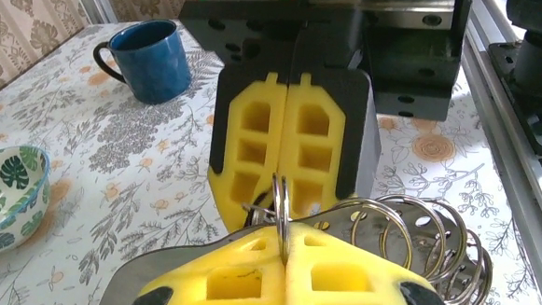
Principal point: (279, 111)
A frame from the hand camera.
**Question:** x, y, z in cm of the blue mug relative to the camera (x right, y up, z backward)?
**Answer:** -15.8, 7.1, -43.9

